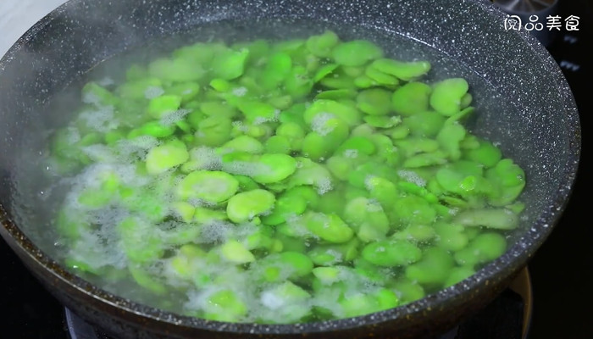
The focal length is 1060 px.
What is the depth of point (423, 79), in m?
0.515
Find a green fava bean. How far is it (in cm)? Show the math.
Position in the image: (488, 219)
Endpoints: (453, 218), (518, 219)
Size in the image = √((518 − 453)² + (219 − 218)²) = 65 px
True size ≈ 2.7 cm
Depth = focal length × true size ÷ size in the image = 1060 × 2.7 ÷ 65 = 44.0 cm
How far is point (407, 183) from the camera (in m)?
0.451
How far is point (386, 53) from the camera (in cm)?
53.5
